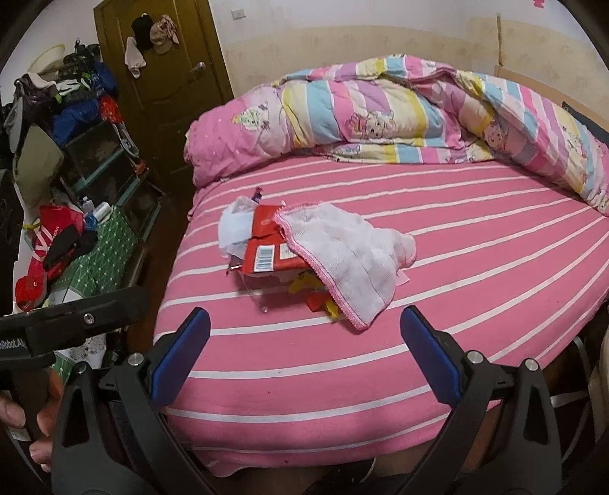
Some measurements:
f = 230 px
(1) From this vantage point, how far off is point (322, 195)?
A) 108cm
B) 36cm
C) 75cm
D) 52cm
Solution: D)
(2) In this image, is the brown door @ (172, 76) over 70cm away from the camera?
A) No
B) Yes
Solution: B)
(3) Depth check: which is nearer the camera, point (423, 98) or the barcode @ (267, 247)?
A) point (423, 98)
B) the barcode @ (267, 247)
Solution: B)
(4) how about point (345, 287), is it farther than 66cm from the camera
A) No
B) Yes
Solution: A)
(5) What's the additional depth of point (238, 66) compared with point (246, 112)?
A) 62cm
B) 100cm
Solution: A)
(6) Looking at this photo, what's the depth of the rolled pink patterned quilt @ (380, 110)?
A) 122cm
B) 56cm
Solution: B)
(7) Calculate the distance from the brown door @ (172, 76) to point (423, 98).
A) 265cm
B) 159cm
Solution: B)
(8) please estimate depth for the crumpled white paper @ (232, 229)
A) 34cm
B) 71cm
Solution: A)
